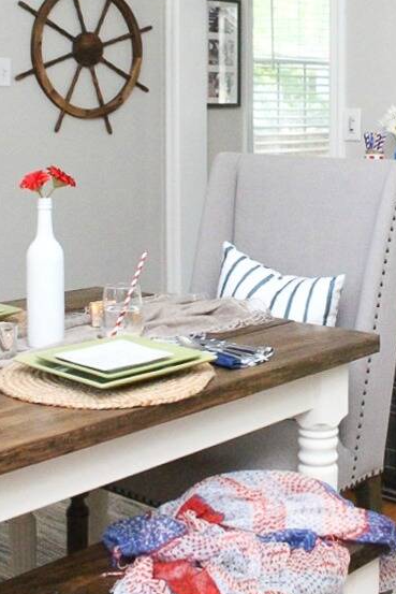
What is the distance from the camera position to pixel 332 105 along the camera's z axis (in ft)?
13.3

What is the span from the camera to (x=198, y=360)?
1802 mm

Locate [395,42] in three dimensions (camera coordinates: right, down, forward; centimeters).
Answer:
(73, -94, 386)

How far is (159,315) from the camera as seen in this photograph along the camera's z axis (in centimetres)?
225

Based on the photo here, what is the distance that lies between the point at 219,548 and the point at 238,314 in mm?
743

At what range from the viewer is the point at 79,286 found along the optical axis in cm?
453

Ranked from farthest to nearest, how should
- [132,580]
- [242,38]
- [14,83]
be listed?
[242,38] → [14,83] → [132,580]

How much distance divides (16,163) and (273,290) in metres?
2.04

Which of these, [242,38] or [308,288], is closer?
[308,288]

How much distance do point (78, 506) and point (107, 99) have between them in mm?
2440

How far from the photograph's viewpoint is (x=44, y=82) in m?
4.25

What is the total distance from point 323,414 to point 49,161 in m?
2.54

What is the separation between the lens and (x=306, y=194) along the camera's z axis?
8.67ft

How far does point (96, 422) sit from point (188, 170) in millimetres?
3332

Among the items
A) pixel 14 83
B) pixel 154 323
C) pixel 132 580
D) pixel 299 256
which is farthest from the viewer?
pixel 14 83

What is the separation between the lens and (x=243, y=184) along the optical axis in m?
2.81

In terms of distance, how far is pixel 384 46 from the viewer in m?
3.90

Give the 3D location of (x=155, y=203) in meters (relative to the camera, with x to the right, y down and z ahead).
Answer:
(-0.20, -0.43, 4.81)

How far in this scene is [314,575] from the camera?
164cm

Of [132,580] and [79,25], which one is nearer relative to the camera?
[132,580]

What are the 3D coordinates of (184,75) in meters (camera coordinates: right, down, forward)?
(-0.06, -1.00, 4.70)

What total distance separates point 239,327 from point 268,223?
592 mm

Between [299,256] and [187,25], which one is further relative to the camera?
[187,25]
